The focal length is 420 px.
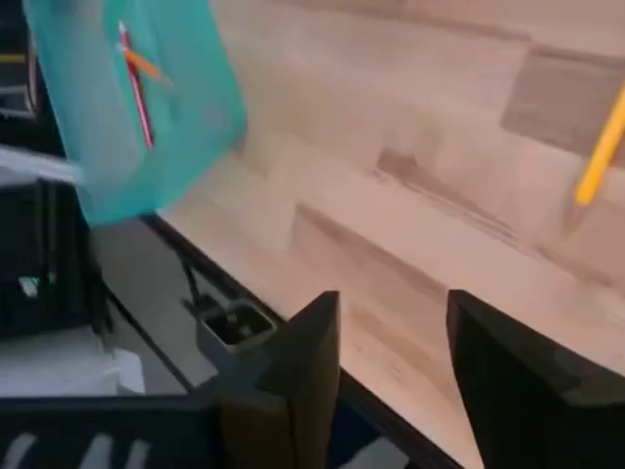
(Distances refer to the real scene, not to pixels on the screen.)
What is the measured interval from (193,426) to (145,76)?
462mm

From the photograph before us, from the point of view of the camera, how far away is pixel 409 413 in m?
0.259

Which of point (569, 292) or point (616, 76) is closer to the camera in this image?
point (616, 76)

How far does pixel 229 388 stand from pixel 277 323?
0.271m

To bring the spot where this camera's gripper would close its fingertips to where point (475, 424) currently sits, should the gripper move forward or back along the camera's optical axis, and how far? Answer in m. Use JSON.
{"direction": "back", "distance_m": 0.023}

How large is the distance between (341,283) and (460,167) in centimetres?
11.4

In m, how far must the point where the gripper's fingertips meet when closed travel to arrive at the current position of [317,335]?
0.037

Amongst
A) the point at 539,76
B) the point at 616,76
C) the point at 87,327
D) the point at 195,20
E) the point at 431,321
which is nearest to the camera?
the point at 616,76

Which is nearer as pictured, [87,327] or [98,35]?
[98,35]

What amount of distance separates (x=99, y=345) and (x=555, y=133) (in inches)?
132.54

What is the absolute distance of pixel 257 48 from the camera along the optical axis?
31.9 centimetres

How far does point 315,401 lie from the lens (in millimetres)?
72

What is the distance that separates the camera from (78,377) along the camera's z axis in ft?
9.446

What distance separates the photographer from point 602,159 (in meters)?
0.167

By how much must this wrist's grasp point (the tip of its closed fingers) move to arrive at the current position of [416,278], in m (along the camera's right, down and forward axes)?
(0.039, 0.007, 0.137)

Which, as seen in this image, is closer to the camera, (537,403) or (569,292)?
(537,403)

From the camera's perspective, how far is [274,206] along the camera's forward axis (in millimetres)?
326

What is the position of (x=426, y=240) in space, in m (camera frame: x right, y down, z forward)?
(0.066, 0.003, 0.236)

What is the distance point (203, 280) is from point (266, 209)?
11.4 centimetres

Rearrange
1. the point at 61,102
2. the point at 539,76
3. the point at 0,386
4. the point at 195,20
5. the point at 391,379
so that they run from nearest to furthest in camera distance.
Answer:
1. the point at 539,76
2. the point at 391,379
3. the point at 195,20
4. the point at 61,102
5. the point at 0,386

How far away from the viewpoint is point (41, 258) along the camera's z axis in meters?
0.694

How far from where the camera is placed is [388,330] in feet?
0.862

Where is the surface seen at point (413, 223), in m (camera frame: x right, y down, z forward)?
(0.059, -0.006, 0.241)

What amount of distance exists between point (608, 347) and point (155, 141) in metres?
0.413

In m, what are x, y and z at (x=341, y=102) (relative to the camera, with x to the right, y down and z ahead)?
(0.019, -0.084, 0.268)

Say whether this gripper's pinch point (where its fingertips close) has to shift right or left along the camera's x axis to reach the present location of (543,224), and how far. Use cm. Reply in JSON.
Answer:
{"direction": "right", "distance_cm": 8.8}

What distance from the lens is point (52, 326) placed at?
2949 millimetres
